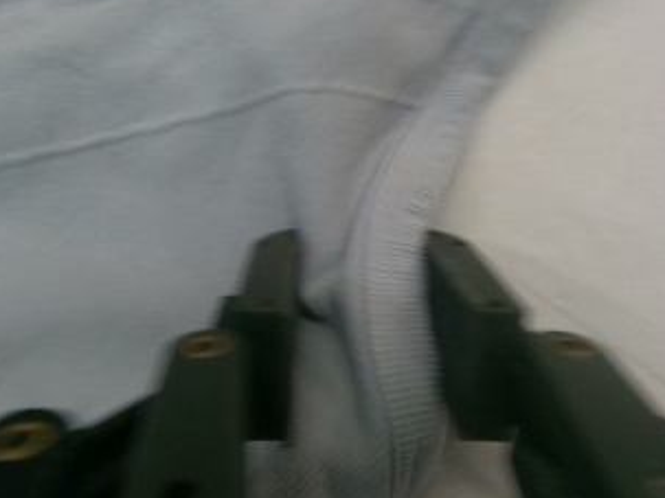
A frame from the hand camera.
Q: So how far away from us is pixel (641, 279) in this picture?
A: 10.9 cm
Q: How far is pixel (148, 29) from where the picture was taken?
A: 14.2 cm
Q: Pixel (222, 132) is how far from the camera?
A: 11.9 cm
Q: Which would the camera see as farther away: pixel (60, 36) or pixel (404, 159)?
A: pixel (60, 36)
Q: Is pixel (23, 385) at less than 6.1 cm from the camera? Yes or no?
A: no
